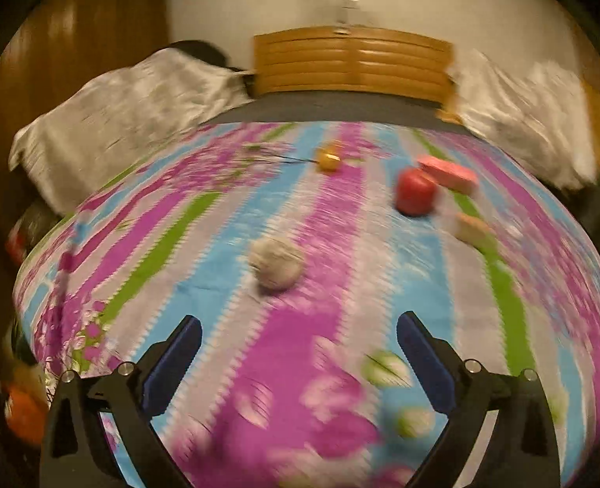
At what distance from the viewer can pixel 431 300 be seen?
8.86 inches

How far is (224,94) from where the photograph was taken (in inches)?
49.72

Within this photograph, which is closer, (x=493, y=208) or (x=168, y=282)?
(x=168, y=282)

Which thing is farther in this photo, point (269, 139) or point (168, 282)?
point (269, 139)

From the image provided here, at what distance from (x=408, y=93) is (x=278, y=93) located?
948 millimetres

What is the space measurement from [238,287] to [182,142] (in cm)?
79.5

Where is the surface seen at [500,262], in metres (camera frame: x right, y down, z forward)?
(0.283, 0.023, 0.251)

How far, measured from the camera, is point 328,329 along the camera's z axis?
212 millimetres

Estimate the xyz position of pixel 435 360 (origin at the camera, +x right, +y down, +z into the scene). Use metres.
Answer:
(0.048, 0.041, 0.069)

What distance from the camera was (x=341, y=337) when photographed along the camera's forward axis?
20.5cm

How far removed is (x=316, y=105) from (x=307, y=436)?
128.9 centimetres

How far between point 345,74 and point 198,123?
108.4 centimetres

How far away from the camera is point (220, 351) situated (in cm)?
19.7

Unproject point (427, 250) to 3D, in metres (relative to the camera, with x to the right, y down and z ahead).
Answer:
(0.166, 0.007, 0.281)

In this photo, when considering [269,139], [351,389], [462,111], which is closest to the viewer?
[351,389]

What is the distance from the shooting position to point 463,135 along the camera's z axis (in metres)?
0.771

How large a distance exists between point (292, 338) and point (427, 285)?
158mm

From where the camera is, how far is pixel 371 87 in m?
1.420

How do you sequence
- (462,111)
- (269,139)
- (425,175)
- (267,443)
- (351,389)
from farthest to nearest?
(462,111) > (269,139) > (425,175) > (351,389) > (267,443)

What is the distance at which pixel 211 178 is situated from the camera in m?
0.493

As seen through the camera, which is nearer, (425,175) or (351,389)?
(351,389)

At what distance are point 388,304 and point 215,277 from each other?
19.5 cm

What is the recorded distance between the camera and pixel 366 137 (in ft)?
2.176
